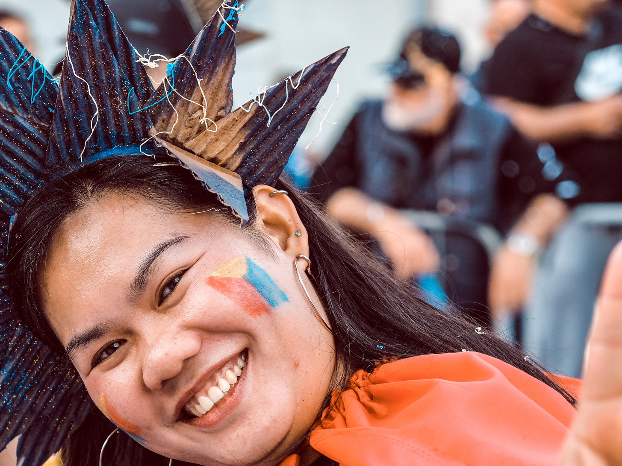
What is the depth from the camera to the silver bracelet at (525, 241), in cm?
715.0
